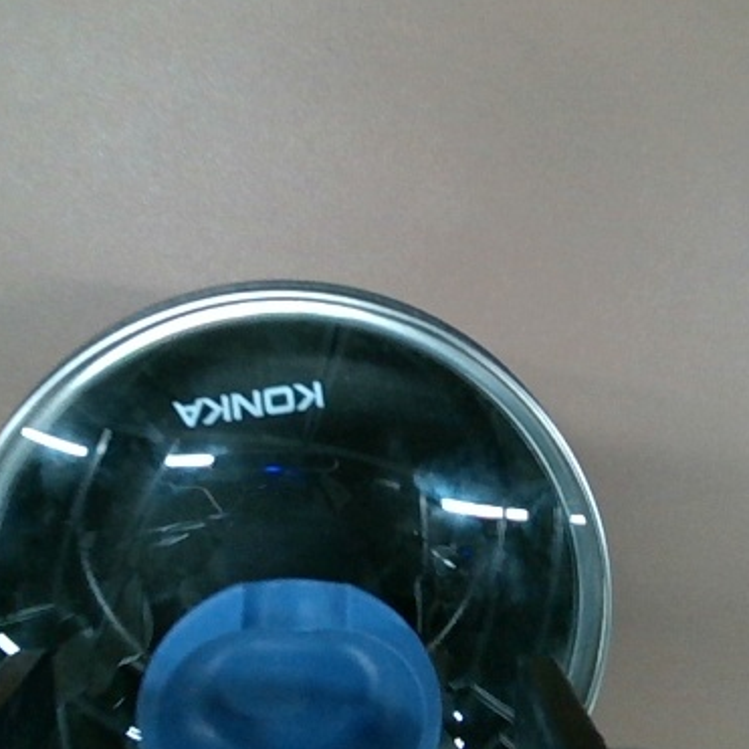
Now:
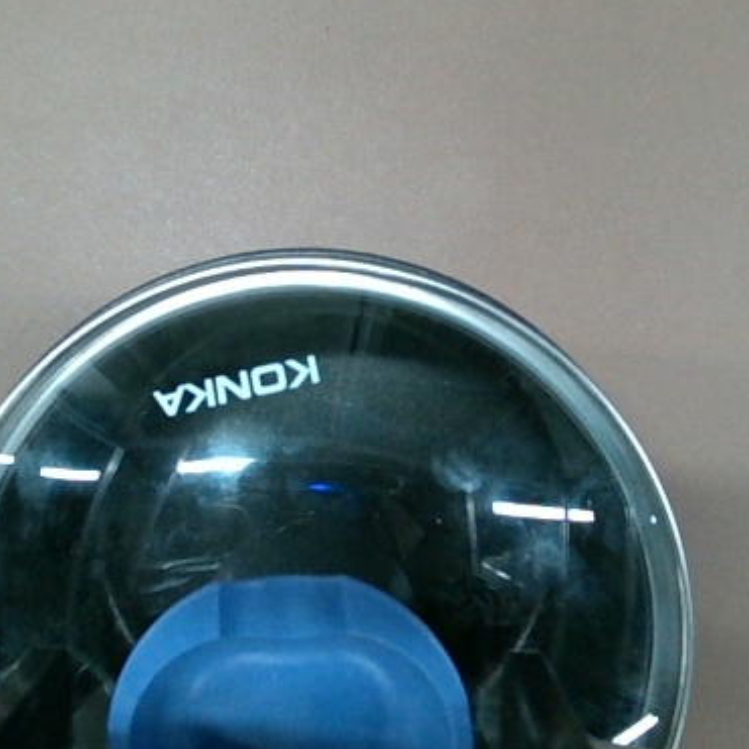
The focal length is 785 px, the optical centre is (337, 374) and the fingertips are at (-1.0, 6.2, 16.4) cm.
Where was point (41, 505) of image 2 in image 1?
[62, 496]
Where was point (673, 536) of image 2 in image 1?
[598, 532]
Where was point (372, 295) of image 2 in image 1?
[372, 330]
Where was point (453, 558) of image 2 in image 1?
[407, 546]
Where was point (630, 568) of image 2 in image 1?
[557, 560]
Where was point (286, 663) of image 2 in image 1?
[289, 650]
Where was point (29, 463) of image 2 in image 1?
[51, 458]
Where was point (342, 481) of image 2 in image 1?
[329, 486]
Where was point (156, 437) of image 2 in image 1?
[173, 442]
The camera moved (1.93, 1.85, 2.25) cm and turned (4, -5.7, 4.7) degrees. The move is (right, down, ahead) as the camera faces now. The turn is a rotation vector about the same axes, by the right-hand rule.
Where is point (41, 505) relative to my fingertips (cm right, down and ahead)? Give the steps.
Match in image 1: (62, 496)
Lens distortion: small
With the camera's turn undone = (62, 496) rotated by (-4, 5.7, -4.7) degrees = (157, 567)
Parallax in x = 157 - 41 = 116 px
Pixels from centre = 157 - 337 = -180 px
Depth = (focal length · move right - pixels from centre · move ahead) / parallax = (785 · 1.93 - (-180) · 2.25) / 116 = (1515.05 - (-405)) / 116 = 1920.05 / 116 = 16.6 cm
Right of the camera = (x - centre x) · depth / focal length = (41 - 337) · 16.6 / 785 = -6.3 cm
Down from the camera = (y - centre y) · depth / focal length = (505 - 374) · 16.6 / 785 = 2.8 cm
From the fingertips = (right, down, depth) - fingertips = (-6.3, 2.8, 16.6) - (-1.0, 6.2, 16.4) = (-5.3, -3.4, 0.2) cm
Between the fingers? no
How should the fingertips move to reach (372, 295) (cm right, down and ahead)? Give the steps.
Match in image 1: (372, 330)
Lens distortion: small
With the camera's turn undone = (372, 330) rotated by (-4, 5.7, -4.7) degrees = (449, 379)
Parallax in y = 379 - 295 = 84 px
Pixels from centre = 379 - 374 = 5 px
Depth = (focal length · move down - pixels from centre · move ahead) / parallax = (785 · 1.85 - 5 · 2.25) / 84 = (1452.25 - 11.25) / 84 = 1441 / 84 = 17.2 cm
Right of the camera = (x - centre x) · depth / focal length = (372 - 337) · 17.2 / 785 = 0.8 cm
Down from the camera = (y - centre y) · depth / focal length = (295 - 374) · 17.2 / 785 = -1.7 cm
From the fingertips = (right, down, depth) - fingertips = (0.8, -1.7, 17.2) - (-1.0, 6.2, 16.4) = (1.8, -7.9, 0.8) cm
Between the fingers? no
